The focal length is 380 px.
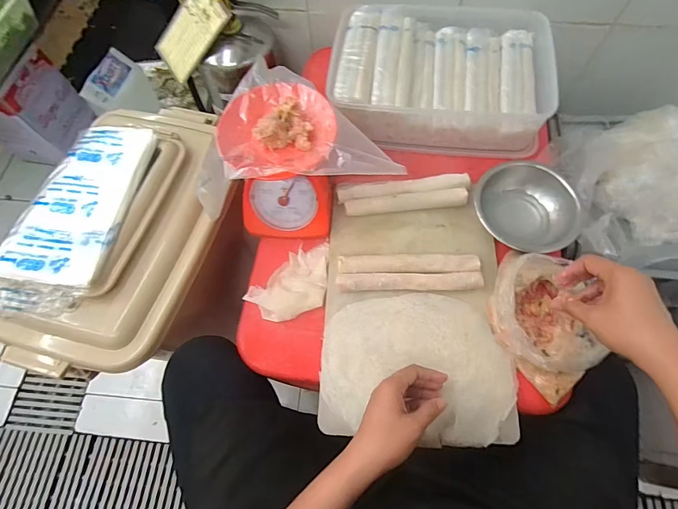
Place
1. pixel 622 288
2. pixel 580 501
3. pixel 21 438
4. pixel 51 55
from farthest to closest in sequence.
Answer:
pixel 51 55, pixel 21 438, pixel 580 501, pixel 622 288

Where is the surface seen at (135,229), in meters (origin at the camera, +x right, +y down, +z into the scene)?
(-0.311, -0.039, 0.578)

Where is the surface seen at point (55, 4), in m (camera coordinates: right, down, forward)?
(-1.339, -1.181, 1.754)

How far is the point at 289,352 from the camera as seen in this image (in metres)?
0.558

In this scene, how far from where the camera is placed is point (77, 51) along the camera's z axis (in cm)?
165.6

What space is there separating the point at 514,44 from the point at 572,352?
1.823 ft

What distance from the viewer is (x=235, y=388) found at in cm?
51.9

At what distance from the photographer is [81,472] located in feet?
3.474

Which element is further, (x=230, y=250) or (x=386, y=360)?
(x=230, y=250)

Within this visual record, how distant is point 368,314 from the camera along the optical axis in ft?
1.863

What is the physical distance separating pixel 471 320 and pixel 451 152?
324 millimetres

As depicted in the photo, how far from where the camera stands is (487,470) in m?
0.478

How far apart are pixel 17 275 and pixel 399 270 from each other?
1.781 feet

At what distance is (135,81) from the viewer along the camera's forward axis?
95.1cm

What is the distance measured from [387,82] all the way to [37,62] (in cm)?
119.0

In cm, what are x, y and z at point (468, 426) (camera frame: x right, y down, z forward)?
(16.8, 22.3, 49.3)

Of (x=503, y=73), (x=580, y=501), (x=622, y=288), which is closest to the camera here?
(x=622, y=288)

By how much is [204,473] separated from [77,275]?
316 millimetres

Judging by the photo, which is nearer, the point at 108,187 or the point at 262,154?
the point at 262,154

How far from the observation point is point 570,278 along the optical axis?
0.457 meters

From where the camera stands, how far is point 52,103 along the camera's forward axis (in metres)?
1.252

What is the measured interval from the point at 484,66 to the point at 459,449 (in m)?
0.633

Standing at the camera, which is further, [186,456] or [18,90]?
[18,90]
